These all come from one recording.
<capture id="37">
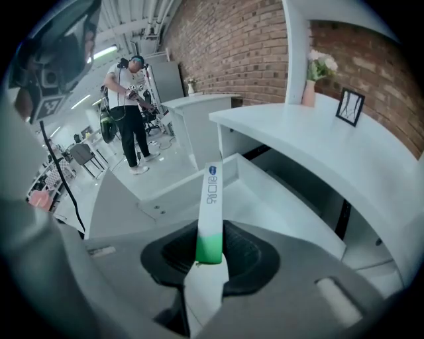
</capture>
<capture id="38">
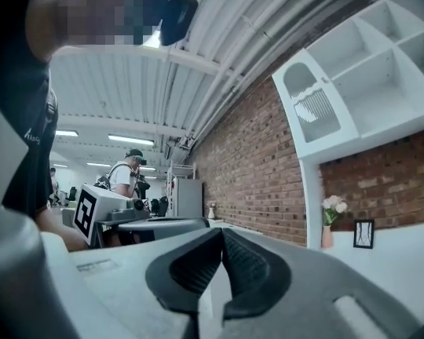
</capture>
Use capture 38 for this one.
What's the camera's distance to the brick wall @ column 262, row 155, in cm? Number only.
116.7
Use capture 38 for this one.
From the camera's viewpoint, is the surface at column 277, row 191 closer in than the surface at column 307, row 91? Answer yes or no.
no
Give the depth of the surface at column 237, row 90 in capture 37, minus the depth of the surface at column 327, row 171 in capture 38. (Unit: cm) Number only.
22.8
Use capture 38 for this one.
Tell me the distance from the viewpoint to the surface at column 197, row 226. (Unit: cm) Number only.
13.2
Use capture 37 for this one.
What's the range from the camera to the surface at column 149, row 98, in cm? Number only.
205.5
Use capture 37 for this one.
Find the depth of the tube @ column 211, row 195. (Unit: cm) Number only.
10.9
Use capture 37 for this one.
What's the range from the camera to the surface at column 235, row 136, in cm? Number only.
27.8
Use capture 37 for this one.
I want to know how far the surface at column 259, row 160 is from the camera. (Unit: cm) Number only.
40.2
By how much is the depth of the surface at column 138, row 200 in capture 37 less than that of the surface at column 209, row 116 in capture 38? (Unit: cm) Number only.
188.2
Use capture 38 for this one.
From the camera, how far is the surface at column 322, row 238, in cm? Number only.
46.2
